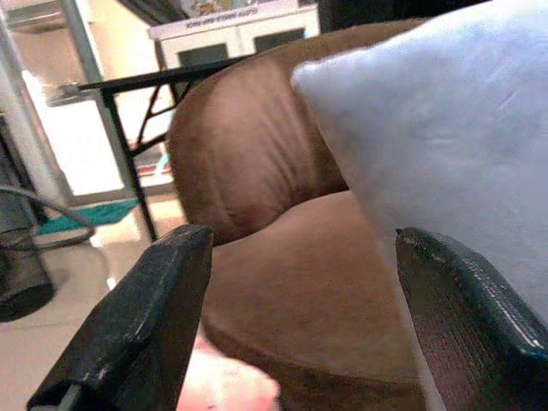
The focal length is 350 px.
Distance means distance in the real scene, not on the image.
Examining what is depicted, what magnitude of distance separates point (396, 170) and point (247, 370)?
0.282 meters

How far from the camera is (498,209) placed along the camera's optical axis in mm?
197

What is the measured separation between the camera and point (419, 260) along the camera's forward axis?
3.55 inches

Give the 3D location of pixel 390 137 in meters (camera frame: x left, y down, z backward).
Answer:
(-0.073, -0.044, -0.224)

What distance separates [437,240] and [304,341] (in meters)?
0.341

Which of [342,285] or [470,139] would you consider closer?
[470,139]

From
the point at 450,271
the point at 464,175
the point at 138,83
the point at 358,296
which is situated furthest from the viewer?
the point at 138,83

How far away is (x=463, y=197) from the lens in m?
0.204

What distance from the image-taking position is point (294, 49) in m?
0.803

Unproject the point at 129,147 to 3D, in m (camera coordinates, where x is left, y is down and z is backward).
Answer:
(0.463, -0.179, -1.083)

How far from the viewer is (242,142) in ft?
2.109

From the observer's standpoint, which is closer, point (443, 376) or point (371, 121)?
point (443, 376)

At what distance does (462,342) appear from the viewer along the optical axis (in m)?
0.069

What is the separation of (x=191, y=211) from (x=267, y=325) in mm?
265

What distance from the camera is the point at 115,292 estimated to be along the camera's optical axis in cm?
6.6

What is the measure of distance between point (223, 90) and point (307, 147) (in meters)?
0.214

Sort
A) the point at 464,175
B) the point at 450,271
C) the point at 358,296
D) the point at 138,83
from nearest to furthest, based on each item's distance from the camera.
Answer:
1. the point at 450,271
2. the point at 464,175
3. the point at 358,296
4. the point at 138,83

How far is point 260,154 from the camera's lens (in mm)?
676

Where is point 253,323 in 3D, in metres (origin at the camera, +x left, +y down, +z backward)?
(0.031, 0.150, -0.438)

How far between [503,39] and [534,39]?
1.6 cm

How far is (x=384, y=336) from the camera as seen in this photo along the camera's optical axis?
1.204 feet

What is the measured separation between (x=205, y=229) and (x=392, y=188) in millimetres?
162
